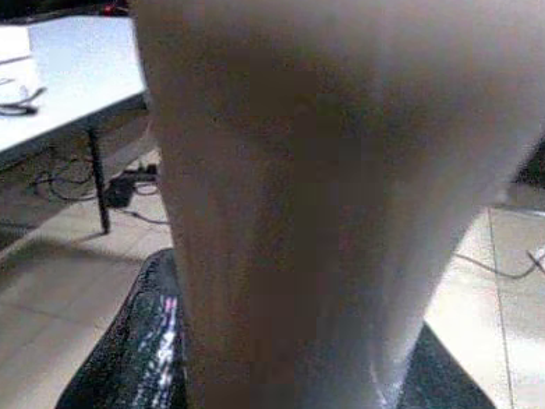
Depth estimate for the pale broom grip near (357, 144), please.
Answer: 56 mm.
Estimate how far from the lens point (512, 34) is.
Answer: 56 mm.
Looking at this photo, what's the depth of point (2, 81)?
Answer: 792 mm.
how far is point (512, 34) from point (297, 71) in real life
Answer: 20 mm.
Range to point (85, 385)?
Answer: 68 mm.
